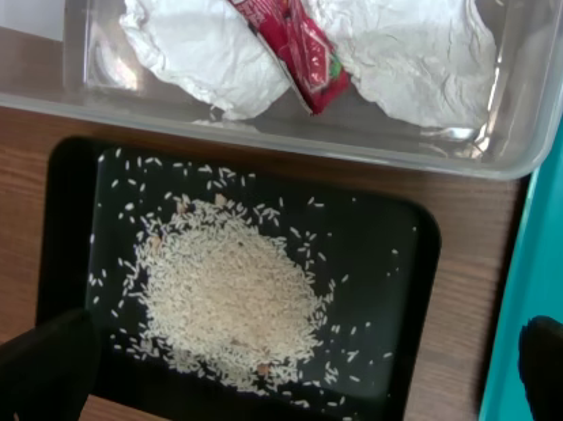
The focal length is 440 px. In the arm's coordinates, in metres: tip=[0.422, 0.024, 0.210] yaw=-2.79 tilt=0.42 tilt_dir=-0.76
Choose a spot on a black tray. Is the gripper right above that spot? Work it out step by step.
Black tray: pixel (374, 224)
Where the gripper would land: (371, 204)
Offset right in the picture ≈ 0.003 m
Offset up in the picture ≈ -0.014 m
Picture right, in the arm's axes = (cos(yaw), sin(yaw)) = (cos(-2.79), sin(-2.79)) = (-0.939, -0.344)
Picture up, in the arm's axes = (-sin(yaw), cos(yaw)) = (0.344, -0.939)
Move = offset right · picture right + offset up · picture up = 0.003 · (-0.939, -0.344) + (-0.014) · (0.344, -0.939) = (-0.008, 0.012) m
New position = tip + move = (0.422, 0.024) + (-0.008, 0.012) = (0.414, 0.036) m
Distance to move = √((-0.008)² + 0.012²) = 0.014 m
Lined up (within 0.02 m)? 0.014 < 0.02, so yes
